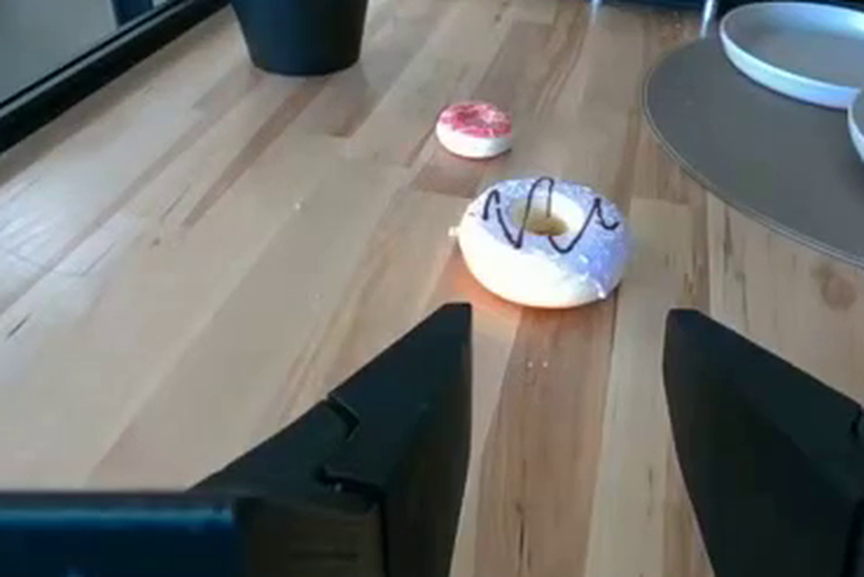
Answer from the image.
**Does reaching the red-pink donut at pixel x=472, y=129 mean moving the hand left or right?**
left

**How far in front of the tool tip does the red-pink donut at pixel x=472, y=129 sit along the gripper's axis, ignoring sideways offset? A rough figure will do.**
15 inches

